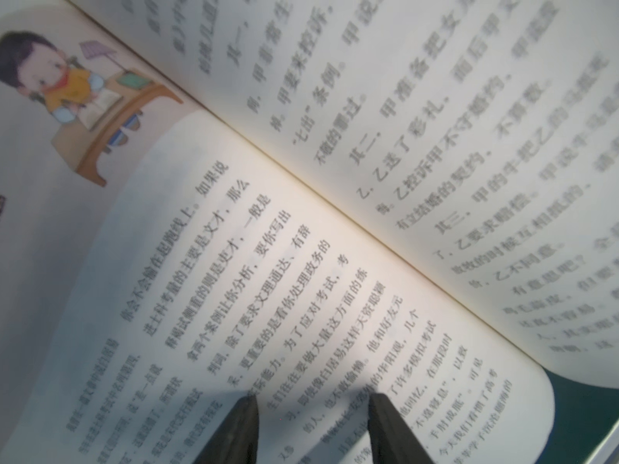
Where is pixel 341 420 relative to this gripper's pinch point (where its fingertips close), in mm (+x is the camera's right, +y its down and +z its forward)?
(10, 15, 4)

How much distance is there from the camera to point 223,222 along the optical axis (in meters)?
0.087

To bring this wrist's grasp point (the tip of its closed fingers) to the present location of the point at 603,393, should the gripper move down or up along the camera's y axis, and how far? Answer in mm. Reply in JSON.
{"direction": "down", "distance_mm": 24}

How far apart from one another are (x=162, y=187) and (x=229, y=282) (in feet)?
0.119

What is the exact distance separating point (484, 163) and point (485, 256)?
32 mm

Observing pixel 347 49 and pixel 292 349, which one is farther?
pixel 292 349

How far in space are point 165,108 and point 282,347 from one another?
0.086m

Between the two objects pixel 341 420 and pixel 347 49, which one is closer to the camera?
pixel 347 49

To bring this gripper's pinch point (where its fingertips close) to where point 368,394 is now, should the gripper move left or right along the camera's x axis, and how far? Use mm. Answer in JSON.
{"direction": "right", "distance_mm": 20}

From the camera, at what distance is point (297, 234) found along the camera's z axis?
91mm

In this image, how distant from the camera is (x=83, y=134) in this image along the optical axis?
3.23 inches

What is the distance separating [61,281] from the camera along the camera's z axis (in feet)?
0.290

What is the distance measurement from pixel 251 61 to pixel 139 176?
48 mm

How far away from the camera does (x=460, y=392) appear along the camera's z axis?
102 mm

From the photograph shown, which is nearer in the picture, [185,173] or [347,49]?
[347,49]

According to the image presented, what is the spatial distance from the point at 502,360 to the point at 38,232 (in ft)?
0.581

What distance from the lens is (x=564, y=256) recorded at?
0.074 meters

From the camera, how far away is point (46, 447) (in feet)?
0.323

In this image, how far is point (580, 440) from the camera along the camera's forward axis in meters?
0.130

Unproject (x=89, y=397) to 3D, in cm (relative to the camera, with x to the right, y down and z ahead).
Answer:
(-8.0, 5.7, 9.5)

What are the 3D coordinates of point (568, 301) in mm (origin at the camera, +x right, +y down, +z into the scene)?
(85, 21, 82)

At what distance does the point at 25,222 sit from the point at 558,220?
156 millimetres

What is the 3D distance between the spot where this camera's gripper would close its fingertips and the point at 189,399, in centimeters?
4.6

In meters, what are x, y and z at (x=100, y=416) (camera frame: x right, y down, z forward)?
(-0.077, 0.064, 0.095)

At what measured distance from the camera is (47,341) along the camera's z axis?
9.3cm
